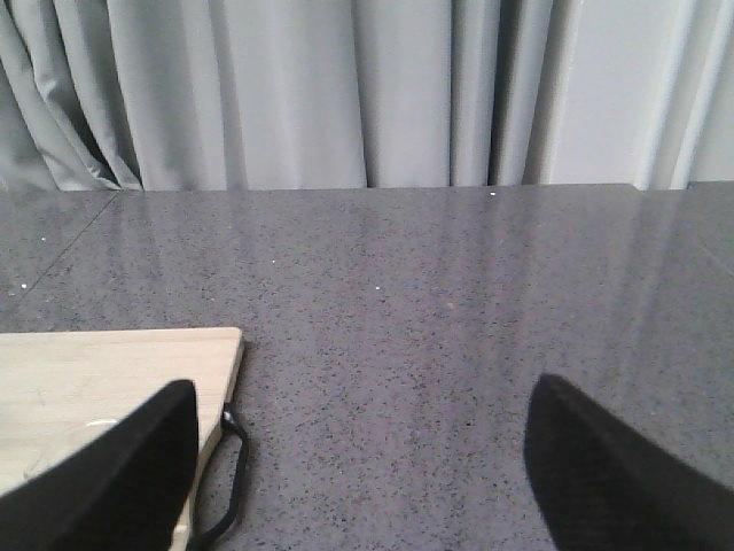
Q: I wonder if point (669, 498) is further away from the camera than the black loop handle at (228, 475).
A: no
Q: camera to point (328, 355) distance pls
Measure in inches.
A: 17.5 in
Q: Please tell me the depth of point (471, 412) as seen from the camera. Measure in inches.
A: 15.4 in
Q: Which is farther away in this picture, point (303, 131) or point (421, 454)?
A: point (303, 131)
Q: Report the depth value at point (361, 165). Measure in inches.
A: 28.8 in
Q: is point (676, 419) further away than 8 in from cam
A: yes
